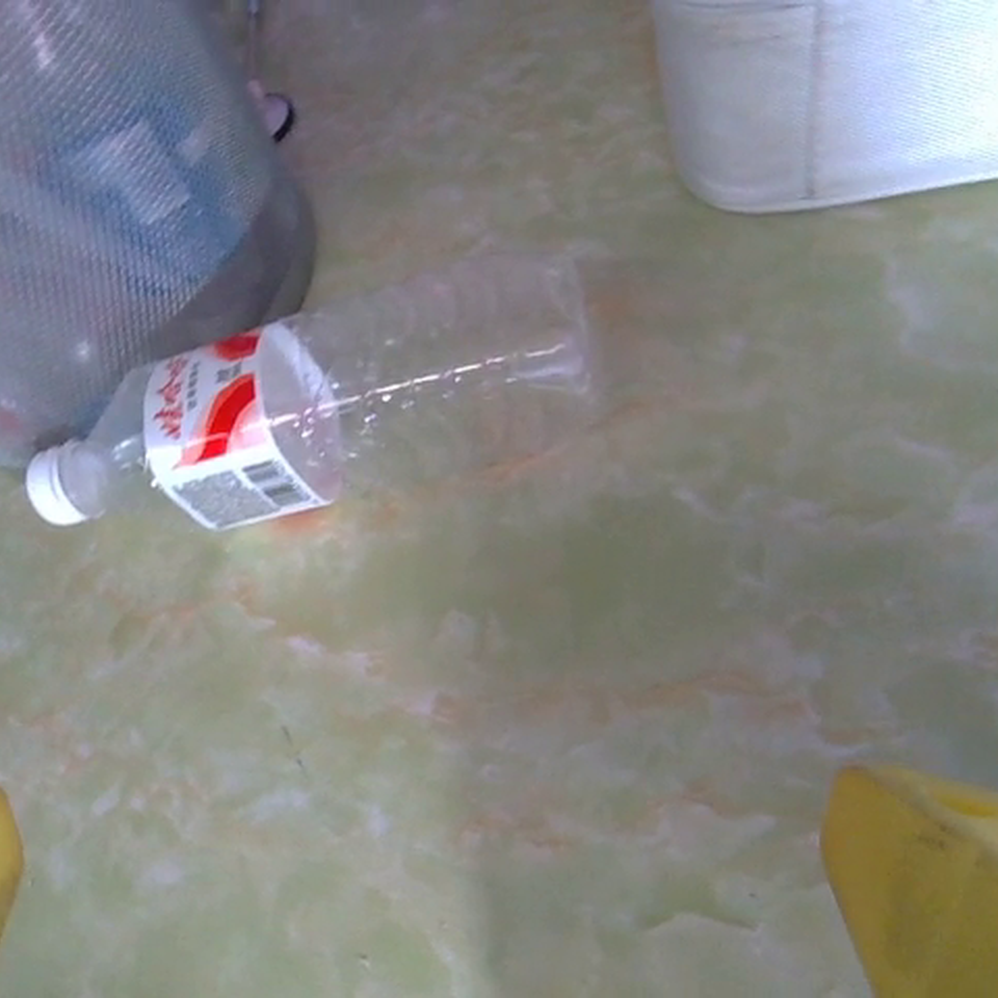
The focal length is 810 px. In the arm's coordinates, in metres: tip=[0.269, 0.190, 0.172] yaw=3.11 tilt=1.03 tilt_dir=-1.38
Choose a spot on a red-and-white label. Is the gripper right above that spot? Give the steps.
Red-and-white label: pixel (215, 456)
Spot straight below the gripper: (629, 920)
Error right in the picture ≈ -0.108 m
Error up in the picture ≈ 0.144 m
Picture right, in the arm's axes = (cos(yaw), sin(yaw)) = (cos(3.11), sin(3.11)) = (-1.000, 0.032)
Picture up, in the arm's axes = (-sin(yaw), cos(yaw)) = (-0.032, -1.000)
Move = error right · picture right + error up · picture up = -0.108 · (-1.000, 0.032) + 0.144 · (-0.032, -1.000) = (0.103, -0.147) m
Target = tip + move = (0.269, 0.190) + (0.103, -0.147) = (0.372, 0.043) m
Length of the move = √(0.103² + (-0.147)²) = 0.179 m
Lined up (within 0.02 m)? 0.179 ≥ 0.02, so no
